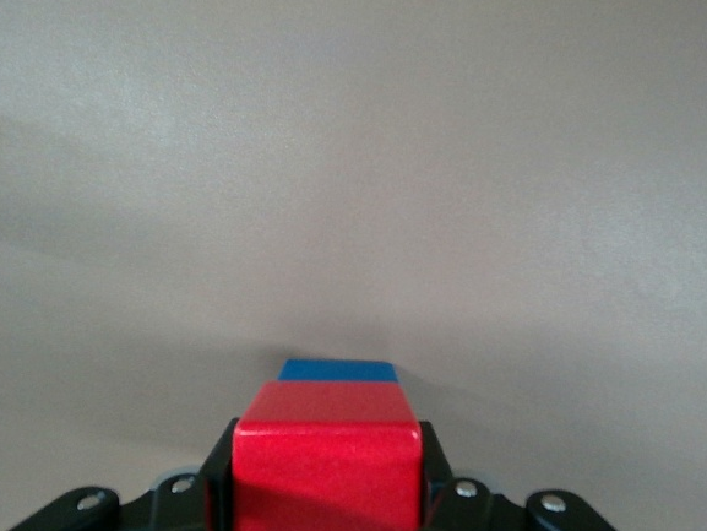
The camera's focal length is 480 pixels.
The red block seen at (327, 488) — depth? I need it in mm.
126 millimetres
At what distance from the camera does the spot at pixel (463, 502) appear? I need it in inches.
4.2 inches
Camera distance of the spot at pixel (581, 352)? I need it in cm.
21.8 centimetres
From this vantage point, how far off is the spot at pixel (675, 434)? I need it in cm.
22.1 centimetres
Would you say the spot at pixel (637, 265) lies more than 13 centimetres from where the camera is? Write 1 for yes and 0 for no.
1
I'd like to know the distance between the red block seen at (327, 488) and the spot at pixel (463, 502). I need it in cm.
3.8 centimetres
